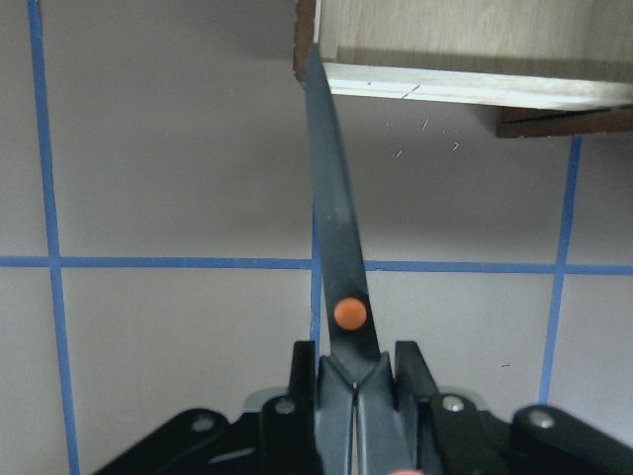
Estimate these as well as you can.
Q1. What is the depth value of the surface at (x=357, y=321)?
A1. 14.1 cm.

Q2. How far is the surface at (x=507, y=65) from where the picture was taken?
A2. 29.1 cm.

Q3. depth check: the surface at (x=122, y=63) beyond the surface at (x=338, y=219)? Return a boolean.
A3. True

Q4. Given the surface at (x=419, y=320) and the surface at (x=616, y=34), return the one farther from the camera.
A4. The surface at (x=419, y=320).

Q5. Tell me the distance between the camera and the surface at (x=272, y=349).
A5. 43.9 cm.

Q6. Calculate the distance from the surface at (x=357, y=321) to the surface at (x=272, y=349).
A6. 31.5 cm.

